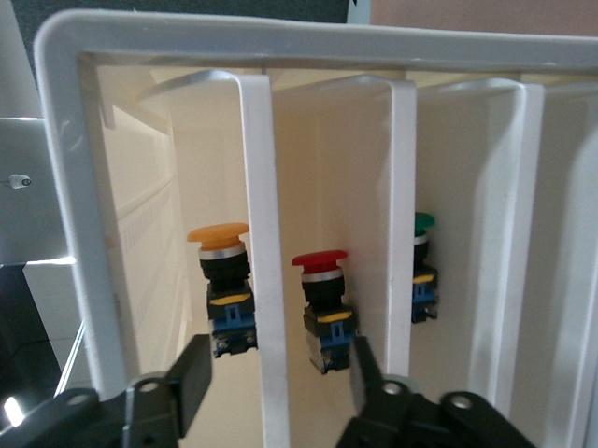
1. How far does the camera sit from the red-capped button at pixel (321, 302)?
approximately 247 millimeters
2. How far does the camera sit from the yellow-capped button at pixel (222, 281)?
approximately 219 millimeters
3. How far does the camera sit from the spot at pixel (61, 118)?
approximately 120 millimeters
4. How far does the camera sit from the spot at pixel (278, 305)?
approximately 156 millimeters
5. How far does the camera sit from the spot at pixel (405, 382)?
approximately 132 millimeters
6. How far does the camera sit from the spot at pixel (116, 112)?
approximately 160 millimeters
